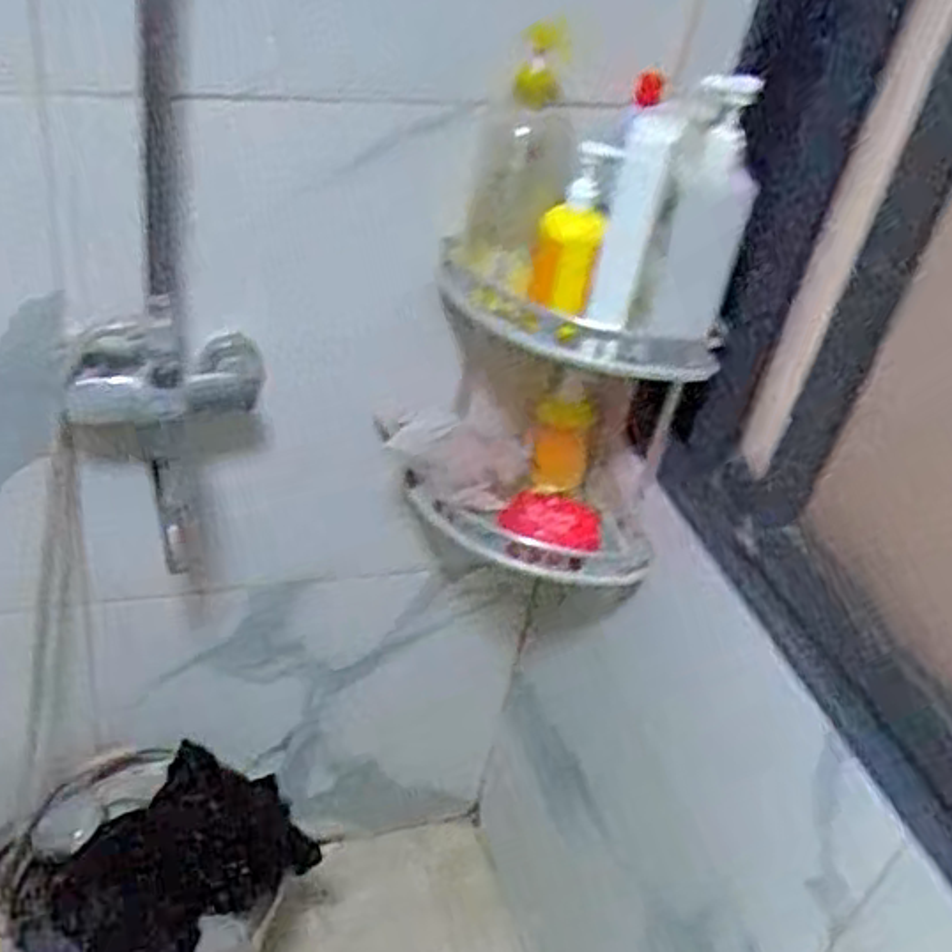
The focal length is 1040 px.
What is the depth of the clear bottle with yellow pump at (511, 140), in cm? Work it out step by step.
Endpoints: (563, 22), (479, 276)
Actual size ≈ 25.3 cm
Size in pixels = √((563 − 479)² + (276 − 22)²) = 268 px
Depth = focal length × actual size / size in pixels = 1040 × 25.3 / 268 = 98.2 cm
